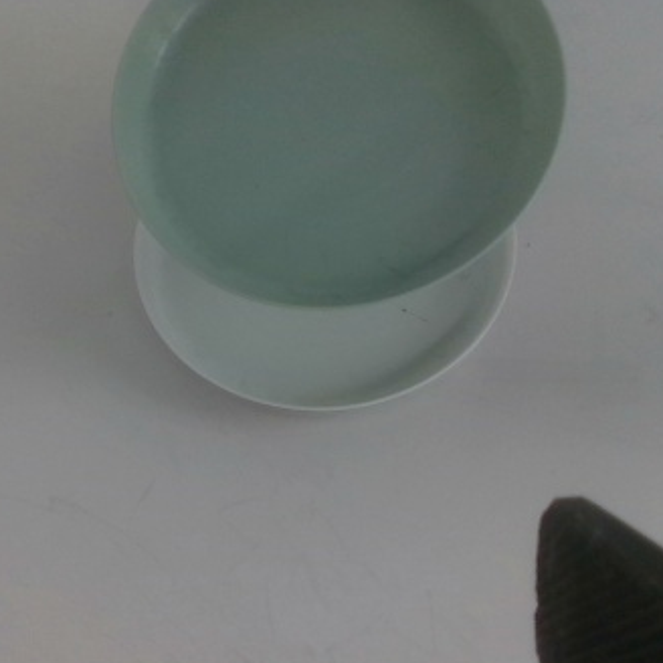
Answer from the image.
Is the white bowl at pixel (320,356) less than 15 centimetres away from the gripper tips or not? No.
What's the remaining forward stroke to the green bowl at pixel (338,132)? Something like 315 millimetres.
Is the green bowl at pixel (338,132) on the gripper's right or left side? Right.
